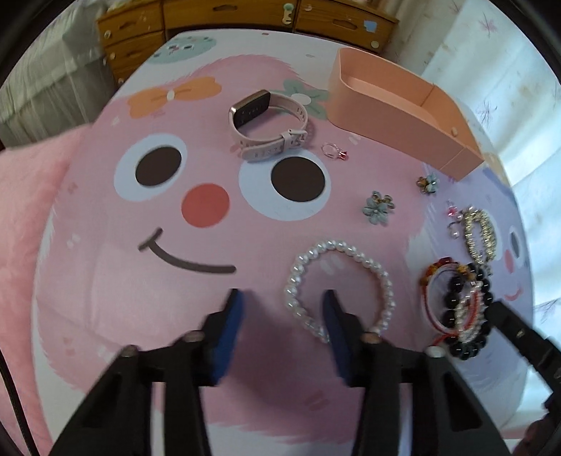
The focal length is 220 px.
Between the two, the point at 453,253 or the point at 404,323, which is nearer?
the point at 404,323

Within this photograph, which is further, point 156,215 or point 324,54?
point 324,54

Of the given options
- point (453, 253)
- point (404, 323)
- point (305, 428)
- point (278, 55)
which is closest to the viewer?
point (305, 428)

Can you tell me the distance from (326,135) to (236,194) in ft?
0.326

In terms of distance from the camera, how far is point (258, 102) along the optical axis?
16.6 cm

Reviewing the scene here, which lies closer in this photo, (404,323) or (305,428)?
(305,428)

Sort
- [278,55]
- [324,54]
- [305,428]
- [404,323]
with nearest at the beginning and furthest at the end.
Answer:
1. [305,428]
2. [404,323]
3. [278,55]
4. [324,54]

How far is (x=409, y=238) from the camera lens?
15.8 centimetres

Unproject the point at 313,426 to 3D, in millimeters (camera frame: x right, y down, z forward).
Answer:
(22, 129, 100)

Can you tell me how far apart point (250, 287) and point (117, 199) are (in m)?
0.124

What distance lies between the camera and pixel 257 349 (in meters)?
0.117

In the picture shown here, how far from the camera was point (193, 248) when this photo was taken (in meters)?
0.134

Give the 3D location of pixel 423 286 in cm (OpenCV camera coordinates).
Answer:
(11.2, 4.4, 14.3)

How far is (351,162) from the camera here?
17.7cm

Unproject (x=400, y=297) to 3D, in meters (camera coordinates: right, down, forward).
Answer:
(0.088, 0.049, 0.140)

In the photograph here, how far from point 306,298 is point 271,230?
49mm

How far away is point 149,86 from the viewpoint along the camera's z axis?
19.3 cm

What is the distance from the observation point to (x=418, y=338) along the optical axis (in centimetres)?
12.9

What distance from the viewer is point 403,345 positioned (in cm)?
12.6

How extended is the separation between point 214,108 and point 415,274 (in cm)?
22.8

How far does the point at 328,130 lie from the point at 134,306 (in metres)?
0.210

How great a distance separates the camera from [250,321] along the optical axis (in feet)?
0.402

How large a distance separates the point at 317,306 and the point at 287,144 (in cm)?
11.8
